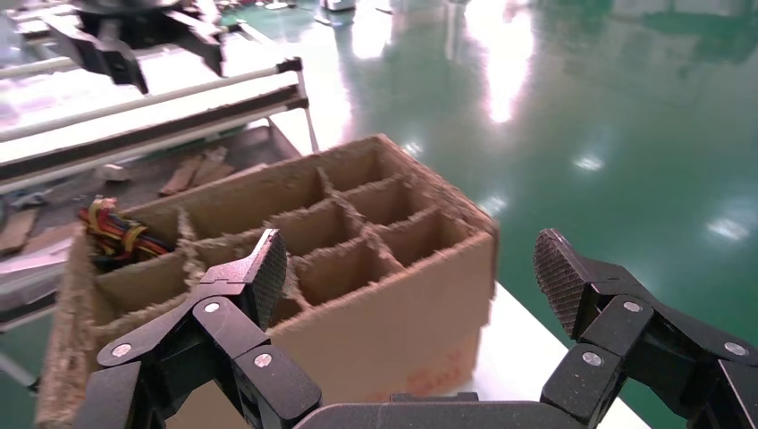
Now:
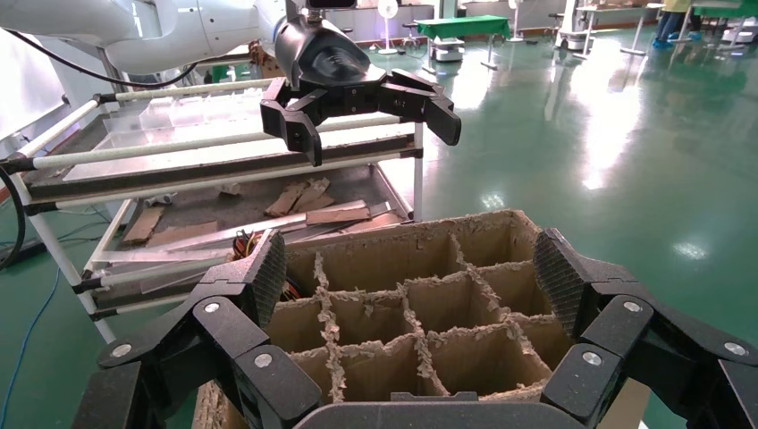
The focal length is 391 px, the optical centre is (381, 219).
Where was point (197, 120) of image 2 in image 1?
[48, 101]
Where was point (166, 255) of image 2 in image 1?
[50, 257]
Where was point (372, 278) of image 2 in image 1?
[244, 223]
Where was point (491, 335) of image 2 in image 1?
[355, 250]
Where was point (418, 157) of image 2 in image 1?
[306, 107]
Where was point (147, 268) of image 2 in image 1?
[29, 275]
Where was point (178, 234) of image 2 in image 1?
[60, 234]
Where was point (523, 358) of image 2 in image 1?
[383, 265]
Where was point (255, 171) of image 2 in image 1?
[129, 146]
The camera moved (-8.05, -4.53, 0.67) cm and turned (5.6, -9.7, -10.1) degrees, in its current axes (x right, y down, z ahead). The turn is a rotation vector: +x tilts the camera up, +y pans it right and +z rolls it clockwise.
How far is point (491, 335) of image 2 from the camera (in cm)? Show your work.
In image 1: (355, 250)
Lens distortion: small
Without the rotation = (355, 250) rotated by (-5.6, 9.7, 10.1) degrees = (413, 290)
Parallax in x = 413 - 491 = -78 px
Pixels from centre = 413 - 381 = 32 px
Depth = (focal length · move right - pixels from centre · move ahead) / parallax = (391 · (-8.05) - 32 · 0.67) / (-78) = (-3147.55 - 21.44) / (-78) = -3168.99 / (-78) = 40.6 cm
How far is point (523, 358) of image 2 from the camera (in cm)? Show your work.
In image 1: (383, 265)
Lens distortion: small
Without the rotation = (383, 265) rotated by (-5.6, 9.7, 10.1) degrees = (438, 311)
Parallax in x = 438 - 523 = -85 px
Pixels from centre = 438 - 381 = 57 px
Depth = (focal length · move right - pixels from centre · move ahead) / parallax = (391 · (-8.05) - 57 · 0.67) / (-85) = (-3147.55 - 38.19) / (-85) = -3185.74 / (-85) = 37.5 cm
